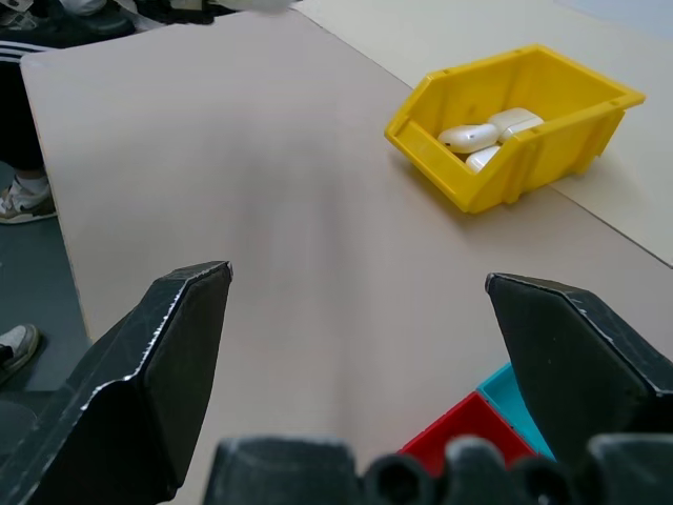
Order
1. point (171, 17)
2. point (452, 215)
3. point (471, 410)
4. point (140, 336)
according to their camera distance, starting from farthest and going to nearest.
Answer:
point (452, 215), point (171, 17), point (471, 410), point (140, 336)

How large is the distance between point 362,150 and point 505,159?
143mm

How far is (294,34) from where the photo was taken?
61.3 cm

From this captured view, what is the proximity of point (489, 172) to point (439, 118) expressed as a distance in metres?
0.10

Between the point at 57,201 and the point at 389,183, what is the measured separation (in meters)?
0.30

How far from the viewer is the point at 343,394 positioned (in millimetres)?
240

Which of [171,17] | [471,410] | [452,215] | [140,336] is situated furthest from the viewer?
[452,215]

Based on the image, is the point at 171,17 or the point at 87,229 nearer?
the point at 171,17

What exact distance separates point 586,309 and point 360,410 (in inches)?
7.30

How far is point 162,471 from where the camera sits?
6.3cm

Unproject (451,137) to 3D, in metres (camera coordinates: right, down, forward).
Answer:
(0.110, -0.100, 0.375)

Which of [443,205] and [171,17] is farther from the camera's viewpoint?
[443,205]

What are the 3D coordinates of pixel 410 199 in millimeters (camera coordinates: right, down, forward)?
(68, -41, 351)

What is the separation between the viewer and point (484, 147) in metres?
0.37

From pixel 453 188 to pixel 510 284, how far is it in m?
0.25

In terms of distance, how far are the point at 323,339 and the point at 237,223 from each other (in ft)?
0.42

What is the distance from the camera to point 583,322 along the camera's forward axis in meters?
0.07

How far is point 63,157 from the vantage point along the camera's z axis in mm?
411

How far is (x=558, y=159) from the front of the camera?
0.34m

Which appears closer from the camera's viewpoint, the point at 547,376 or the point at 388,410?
the point at 547,376

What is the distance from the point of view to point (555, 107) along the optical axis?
1.279 ft

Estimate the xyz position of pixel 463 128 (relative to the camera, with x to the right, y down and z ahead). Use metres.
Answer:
(0.120, -0.108, 0.375)

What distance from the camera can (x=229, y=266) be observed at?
0.10 metres
